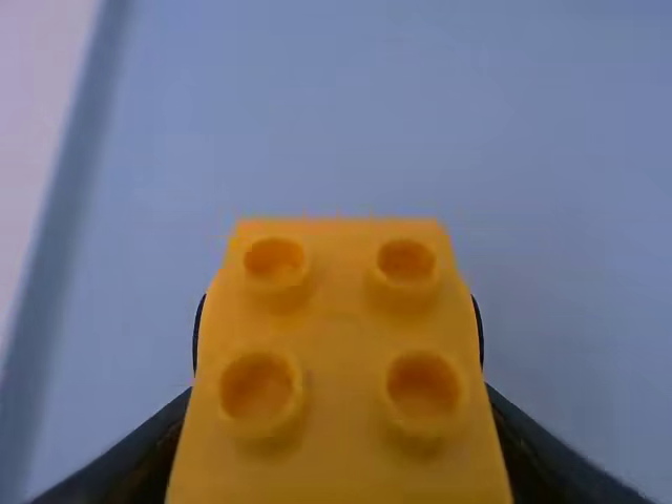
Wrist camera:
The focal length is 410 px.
Seen from the camera, the yellow block near (337, 327) lies at a depth of three inches.
Comparing how far point (21, 321) and point (168, 129) are from the camera, the farther is point (168, 129).
In camera coordinates, point (585, 235) has a depth of six inches.
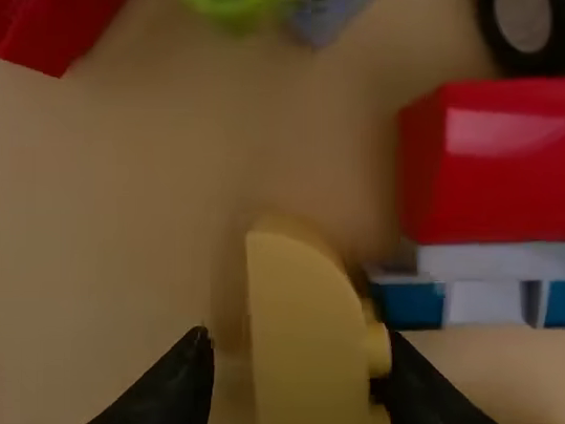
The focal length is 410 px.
Seen from the camera, the yellow curved block near (309, 348) lies at a depth of three inches.
Comparing how far point (446, 164) and point (101, 245) are from the camera, the farther is point (101, 245).
In camera coordinates, the red block near (514, 161) has a depth of three inches.
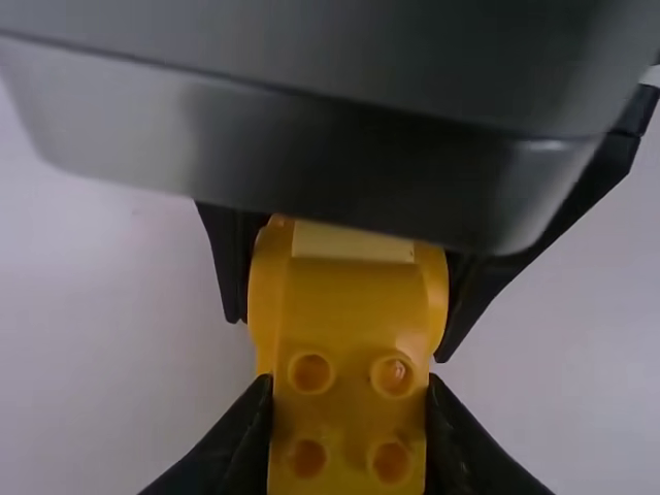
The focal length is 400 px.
Seen from the camera, point (141, 308) lies at a depth of five inches.
Comparing how far point (47, 361) and the pale panel near (353, 242) are from the camera, the farther is point (47, 361).
In camera coordinates, point (308, 373) has a depth of three inches.
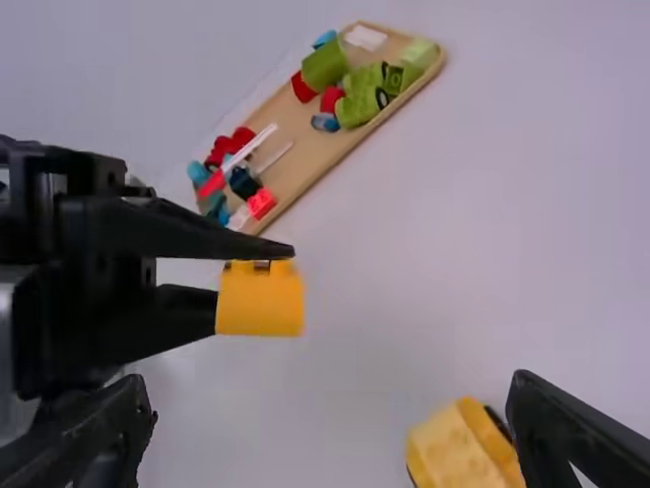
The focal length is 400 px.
Seen from the camera, the wooden tray near (306, 143) lies at a depth of twenty-one inches.
Comparing how far point (595, 353) and point (204, 422) are from the camera, the farther is point (204, 422).
In camera coordinates, point (508, 203) has a depth of thirteen inches.
